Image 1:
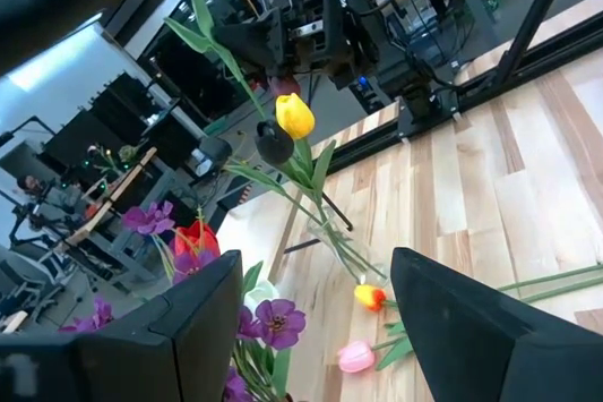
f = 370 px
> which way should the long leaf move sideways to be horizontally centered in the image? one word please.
Right
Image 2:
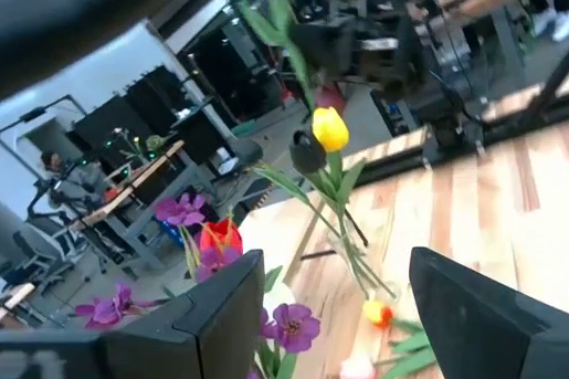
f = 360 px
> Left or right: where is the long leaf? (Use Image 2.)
Right
